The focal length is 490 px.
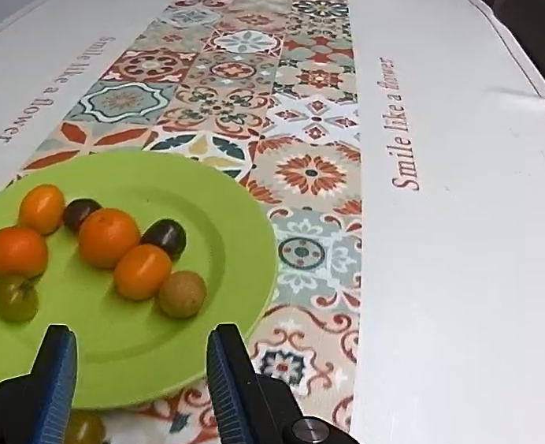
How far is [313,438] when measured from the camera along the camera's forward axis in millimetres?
80

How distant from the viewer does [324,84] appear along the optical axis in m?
0.53

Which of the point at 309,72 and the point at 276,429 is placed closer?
the point at 276,429

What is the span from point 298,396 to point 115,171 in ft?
0.72

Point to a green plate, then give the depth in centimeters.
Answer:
(230, 210), 33.5 centimeters

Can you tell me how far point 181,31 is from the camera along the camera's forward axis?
64.0cm

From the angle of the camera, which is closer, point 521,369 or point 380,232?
point 521,369

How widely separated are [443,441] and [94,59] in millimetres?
563

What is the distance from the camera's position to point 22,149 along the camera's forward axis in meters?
0.41

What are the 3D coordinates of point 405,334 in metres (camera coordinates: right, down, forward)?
(0.085, 0.068, 0.290)

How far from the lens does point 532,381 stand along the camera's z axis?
0.27 meters

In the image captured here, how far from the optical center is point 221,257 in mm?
310

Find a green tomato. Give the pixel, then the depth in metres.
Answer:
[15, 300], 0.251 metres

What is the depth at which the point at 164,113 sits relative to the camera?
465 millimetres

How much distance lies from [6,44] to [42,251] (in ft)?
1.68

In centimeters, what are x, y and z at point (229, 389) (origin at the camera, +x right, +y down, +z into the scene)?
(-0.8, 3.4, 9.6)

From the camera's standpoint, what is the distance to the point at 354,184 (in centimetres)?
39.7

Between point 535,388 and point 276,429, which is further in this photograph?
point 535,388

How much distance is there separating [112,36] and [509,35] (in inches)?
25.98
